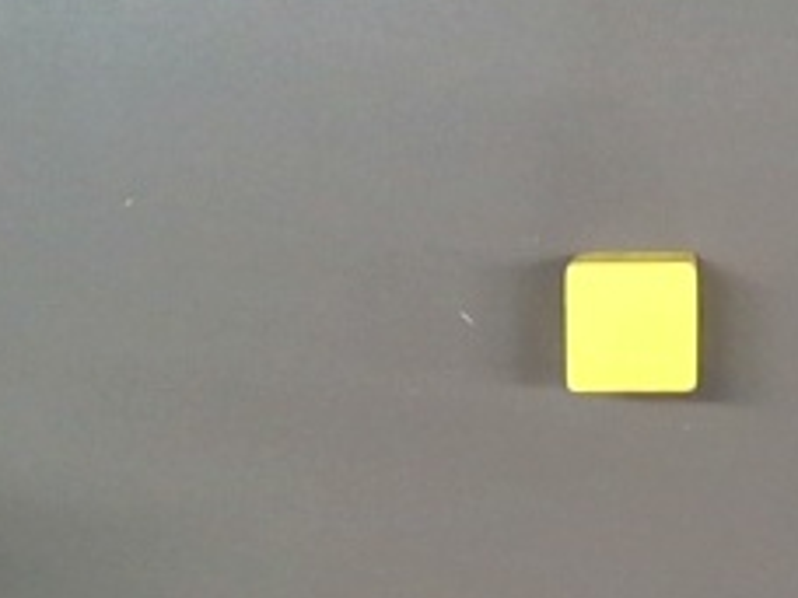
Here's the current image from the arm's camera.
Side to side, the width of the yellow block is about 2.0 inches.
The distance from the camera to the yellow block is 20.2 inches.
